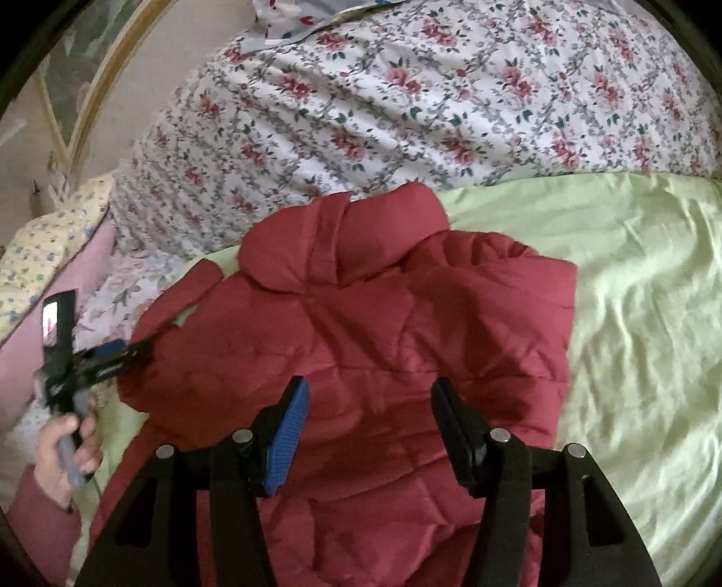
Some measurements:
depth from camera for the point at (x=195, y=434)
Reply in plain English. From the lens, the point at (x=195, y=434) is about 8.7in away.
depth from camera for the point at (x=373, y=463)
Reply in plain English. From the lens, the point at (x=373, y=463) is about 6.0in away.
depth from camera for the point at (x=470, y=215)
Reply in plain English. From the lens, the point at (x=470, y=215) is about 12.0in away.
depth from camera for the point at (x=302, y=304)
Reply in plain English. From the lens, the point at (x=302, y=304) is about 11.6in away.
